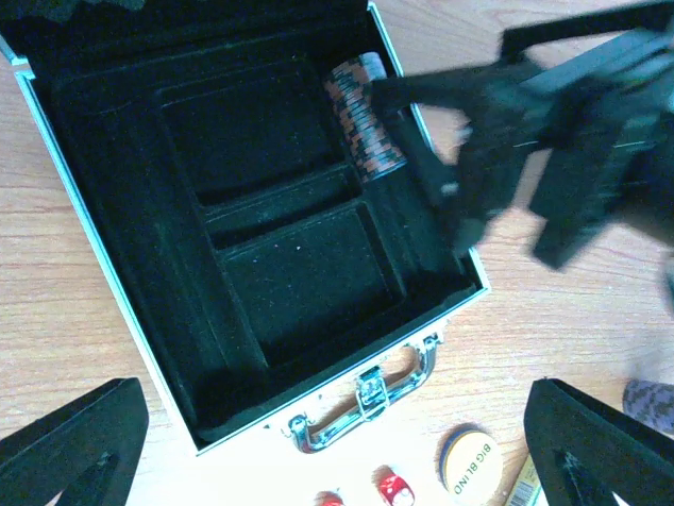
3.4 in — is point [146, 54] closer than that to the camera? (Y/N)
N

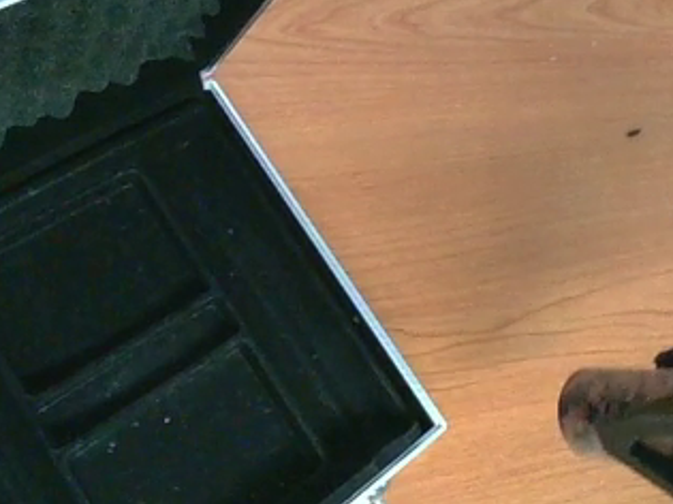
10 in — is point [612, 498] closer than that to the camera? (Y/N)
N

